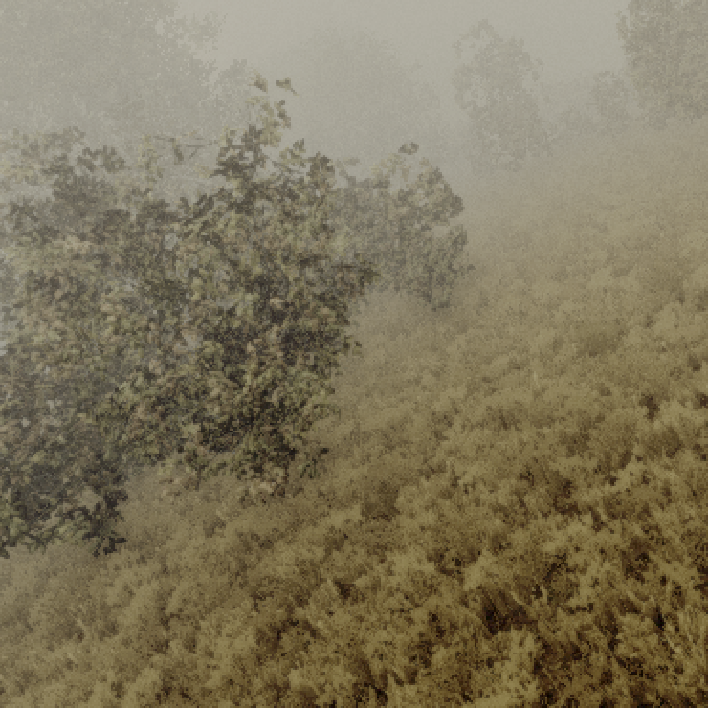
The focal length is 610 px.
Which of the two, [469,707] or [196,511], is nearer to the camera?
[469,707]

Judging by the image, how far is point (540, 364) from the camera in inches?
364

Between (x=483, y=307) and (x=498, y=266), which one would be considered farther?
(x=498, y=266)

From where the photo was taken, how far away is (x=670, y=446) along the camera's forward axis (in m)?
6.76

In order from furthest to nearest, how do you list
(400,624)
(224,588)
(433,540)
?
(224,588) > (433,540) > (400,624)

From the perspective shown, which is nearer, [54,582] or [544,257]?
[54,582]

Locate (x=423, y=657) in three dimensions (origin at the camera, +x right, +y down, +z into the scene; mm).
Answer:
(683, 2660, 5999)

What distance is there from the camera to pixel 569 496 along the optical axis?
708 cm

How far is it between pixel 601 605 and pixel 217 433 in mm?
5222

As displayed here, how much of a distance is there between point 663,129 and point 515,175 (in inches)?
320

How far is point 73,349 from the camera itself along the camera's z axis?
819cm

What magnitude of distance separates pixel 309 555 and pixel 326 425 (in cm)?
400

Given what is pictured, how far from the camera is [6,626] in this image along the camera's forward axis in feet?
37.5

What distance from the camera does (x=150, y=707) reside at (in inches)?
305

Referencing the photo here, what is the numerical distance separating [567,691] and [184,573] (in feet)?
18.5

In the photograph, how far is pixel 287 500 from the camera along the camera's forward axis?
10.5 m

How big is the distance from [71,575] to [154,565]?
5.26ft

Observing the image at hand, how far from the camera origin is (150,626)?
908 cm

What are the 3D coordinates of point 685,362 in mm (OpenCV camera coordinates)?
(4461, 113, 7826)

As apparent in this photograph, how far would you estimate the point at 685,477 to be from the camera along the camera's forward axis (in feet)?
18.7

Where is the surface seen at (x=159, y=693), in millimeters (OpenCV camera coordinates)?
(-2093, 3713, 7995)

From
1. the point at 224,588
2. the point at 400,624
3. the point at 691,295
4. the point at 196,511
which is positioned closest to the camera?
the point at 400,624
